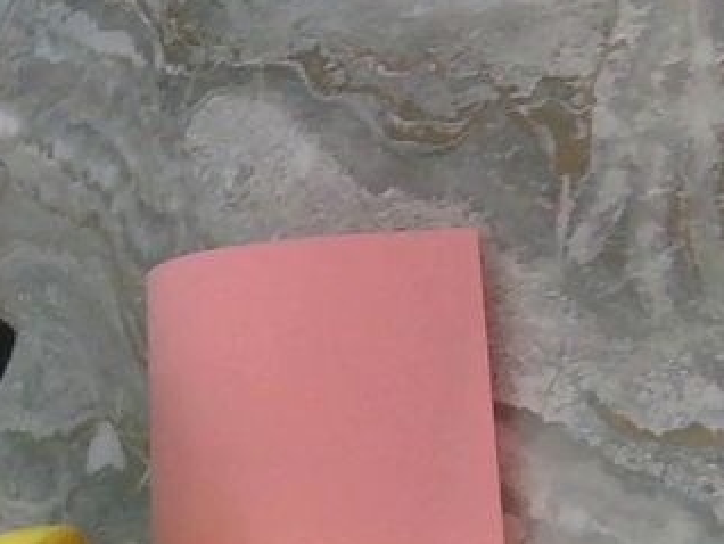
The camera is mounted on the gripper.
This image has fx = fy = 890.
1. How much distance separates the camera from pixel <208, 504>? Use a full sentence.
From the look of it, pixel <208, 504> is 246 mm from the camera.
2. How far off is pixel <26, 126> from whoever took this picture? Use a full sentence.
Pixel <26, 126> lies at roughly 413 mm from the camera.
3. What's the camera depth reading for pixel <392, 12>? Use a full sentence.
From the lens, pixel <392, 12> is about 280 mm away.
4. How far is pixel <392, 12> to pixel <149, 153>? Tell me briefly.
Straight-line distance, pixel <392, 12> to pixel <149, 153>: 119 mm.
